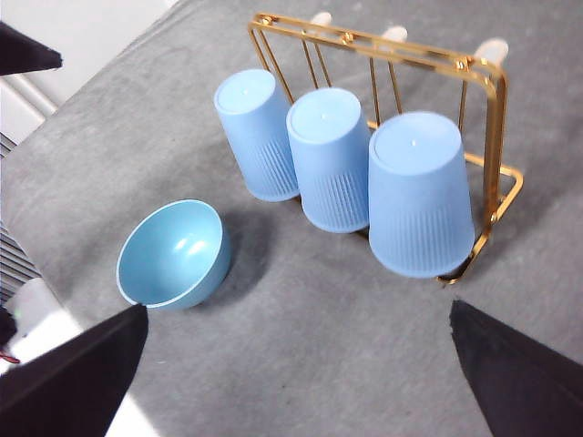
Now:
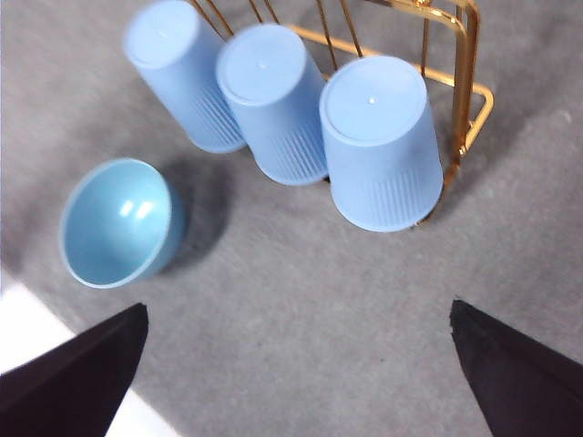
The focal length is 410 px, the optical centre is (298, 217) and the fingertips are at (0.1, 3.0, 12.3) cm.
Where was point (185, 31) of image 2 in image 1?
[264, 89]
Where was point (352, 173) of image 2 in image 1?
[391, 204]
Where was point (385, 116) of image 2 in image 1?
[424, 153]
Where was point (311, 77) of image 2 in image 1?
[363, 129]
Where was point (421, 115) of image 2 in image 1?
[455, 154]
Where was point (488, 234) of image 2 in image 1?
[519, 296]
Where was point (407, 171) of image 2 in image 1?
[441, 207]
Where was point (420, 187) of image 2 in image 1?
[453, 230]
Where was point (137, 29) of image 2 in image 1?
[225, 87]
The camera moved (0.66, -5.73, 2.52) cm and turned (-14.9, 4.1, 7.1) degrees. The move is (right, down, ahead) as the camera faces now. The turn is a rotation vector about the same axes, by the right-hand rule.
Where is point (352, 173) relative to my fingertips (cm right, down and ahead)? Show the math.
Match in image 1: (391, 204)
Lens distortion: small
Corrected for the turn = (391, 204) rotated by (14.9, -4.1, -7.1) degrees = (355, 85)
Parallax in y = 85 - 173 = -88 px
Pixels from centre = 85 - 217 = -132 px
Depth = (focal length × move down - pixels from centre × move ahead) / parallax = (410 × (-5.73) - (-132) × 2.52) / (-88) = (-2349.3 - (-332.64)) / (-88) = -2016.66 / (-88) = 22.9 cm
Right of the camera = (x - centre x) × depth / focal length = (352 - 298) × 22.9 / 410 = 3.0 cm
Down from the camera = (y - centre y) × depth / focal length = (173 - 217) × 22.9 / 410 = -2.5 cm
From the fingertips = (right, down, depth) - fingertips = (3.0, -2.5, 22.9) - (0.1, 3.0, 12.3) = (2.9, -5.5, 10.6) cm
If I closed now, would that point be between the fingertips? no
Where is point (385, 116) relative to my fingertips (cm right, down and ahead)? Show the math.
Match in image 1: (424, 153)
Lens distortion: small
Corrected for the turn = (424, 153) rotated by (14.9, -4.1, -7.1) degrees = (385, 24)
Parallax in y = 24 - 116 = -92 px
Pixels from centre = 24 - 217 = -193 px
Depth = (focal length × move down - pixels from centre × move ahead) / parallax = (410 × (-5.73) - (-193) × 2.52) / (-92) = (-2349.3 - (-486.36)) / (-92) = -1862.94 / (-92) = 20.2 cm
Right of the camera = (x - centre x) × depth / focal length = (385 - 298) × 20.2 / 410 = 4.3 cm
Down from the camera = (y - centre y) × depth / focal length = (116 - 217) × 20.2 / 410 = -5.0 cm
From the fingertips = (right, down, depth) - fingertips = (4.3, -5.0, 20.2) - (0.1, 3.0, 12.3) = (4.2, -8.0, 7.9) cm
If I closed now, would that point be between the fingertips? no
